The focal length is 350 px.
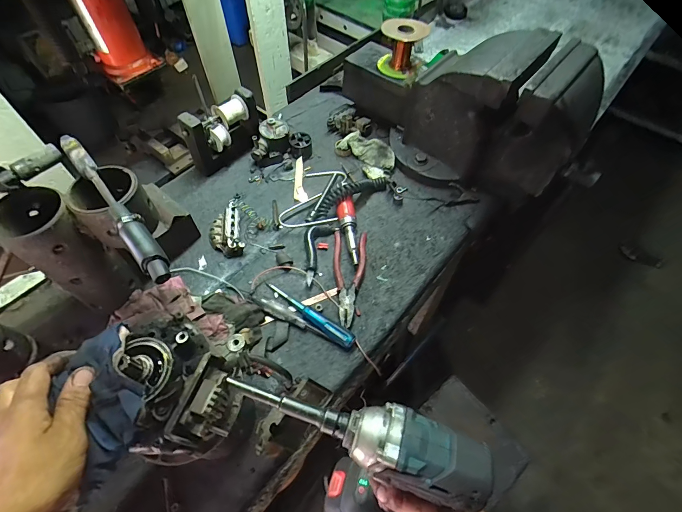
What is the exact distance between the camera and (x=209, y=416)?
1.080 feet

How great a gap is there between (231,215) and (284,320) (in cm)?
24.6

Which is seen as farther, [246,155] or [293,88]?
[293,88]

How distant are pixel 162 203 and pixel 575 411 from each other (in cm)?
163.1

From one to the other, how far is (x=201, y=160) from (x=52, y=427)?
1.932 feet

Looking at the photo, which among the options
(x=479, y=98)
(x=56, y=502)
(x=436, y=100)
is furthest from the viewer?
(x=436, y=100)

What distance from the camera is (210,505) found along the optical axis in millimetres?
481

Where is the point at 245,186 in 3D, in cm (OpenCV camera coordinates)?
(-21.8, -15.7, 79.1)

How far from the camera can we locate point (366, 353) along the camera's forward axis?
59.9 centimetres

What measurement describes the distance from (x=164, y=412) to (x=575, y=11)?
167.1cm

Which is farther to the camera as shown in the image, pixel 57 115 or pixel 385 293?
pixel 57 115

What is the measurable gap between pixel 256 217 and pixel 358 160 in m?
0.299

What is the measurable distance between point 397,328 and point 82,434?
1.600ft

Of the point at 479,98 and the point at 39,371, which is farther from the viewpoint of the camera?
the point at 479,98

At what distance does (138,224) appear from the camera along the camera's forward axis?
42.9 cm

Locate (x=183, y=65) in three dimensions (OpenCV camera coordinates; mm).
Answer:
(-529, -641, 1170)

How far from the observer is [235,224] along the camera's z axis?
693mm

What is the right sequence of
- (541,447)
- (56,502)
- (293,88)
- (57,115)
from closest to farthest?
(56,502) < (293,88) < (541,447) < (57,115)

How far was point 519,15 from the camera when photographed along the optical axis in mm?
1199

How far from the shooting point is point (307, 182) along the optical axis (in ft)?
2.596

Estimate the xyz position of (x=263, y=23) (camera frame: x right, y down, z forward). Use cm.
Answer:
(-20.0, -59.9, 89.5)

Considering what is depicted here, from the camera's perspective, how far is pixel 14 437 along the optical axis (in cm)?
26.4

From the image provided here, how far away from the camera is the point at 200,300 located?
0.609 m
